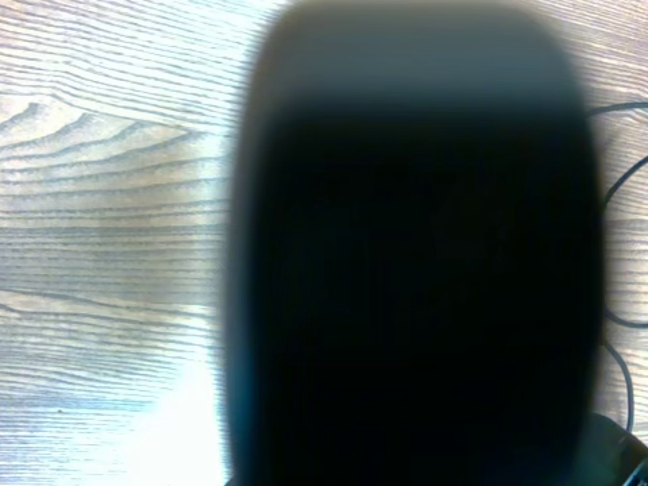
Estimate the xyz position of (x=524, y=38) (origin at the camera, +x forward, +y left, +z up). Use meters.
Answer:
(0.334, -0.153, 0.157)

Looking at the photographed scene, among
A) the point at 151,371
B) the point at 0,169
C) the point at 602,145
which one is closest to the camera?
the point at 0,169

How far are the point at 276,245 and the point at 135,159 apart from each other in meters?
0.108

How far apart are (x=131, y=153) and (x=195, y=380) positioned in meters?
0.165

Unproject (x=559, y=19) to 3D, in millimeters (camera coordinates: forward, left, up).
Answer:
(342, -185, 176)

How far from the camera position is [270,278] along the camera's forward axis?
304 millimetres

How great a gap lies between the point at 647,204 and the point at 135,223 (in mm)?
426

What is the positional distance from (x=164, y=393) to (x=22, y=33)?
25.1cm

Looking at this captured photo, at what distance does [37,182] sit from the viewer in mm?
278

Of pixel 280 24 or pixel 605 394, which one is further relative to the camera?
pixel 605 394

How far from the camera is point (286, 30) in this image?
29.7 centimetres

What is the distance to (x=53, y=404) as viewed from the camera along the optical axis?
0.299 meters

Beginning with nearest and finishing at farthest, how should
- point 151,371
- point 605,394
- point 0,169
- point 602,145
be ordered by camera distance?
point 0,169
point 151,371
point 602,145
point 605,394

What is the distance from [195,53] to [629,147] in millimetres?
362

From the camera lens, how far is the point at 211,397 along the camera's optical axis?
0.323 m

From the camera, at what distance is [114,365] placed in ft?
0.998

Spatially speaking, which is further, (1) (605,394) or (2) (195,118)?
(1) (605,394)

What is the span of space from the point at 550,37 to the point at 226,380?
363mm

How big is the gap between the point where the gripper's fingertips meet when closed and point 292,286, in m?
0.211

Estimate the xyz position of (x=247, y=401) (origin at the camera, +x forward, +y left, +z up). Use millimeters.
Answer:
(323, 56, -117)

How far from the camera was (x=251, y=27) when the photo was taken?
0.963 feet

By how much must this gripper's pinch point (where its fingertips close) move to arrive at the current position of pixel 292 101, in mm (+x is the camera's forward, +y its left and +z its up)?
(198, 21, 128)

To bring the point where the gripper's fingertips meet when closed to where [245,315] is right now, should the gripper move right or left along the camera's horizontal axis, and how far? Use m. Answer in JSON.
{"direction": "left", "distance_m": 0.055}

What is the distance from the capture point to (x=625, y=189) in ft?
1.245

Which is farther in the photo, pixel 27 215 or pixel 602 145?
pixel 602 145

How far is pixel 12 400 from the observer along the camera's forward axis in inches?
11.51

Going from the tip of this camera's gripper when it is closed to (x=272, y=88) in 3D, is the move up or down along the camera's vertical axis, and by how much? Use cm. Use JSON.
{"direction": "up", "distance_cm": 13.8}
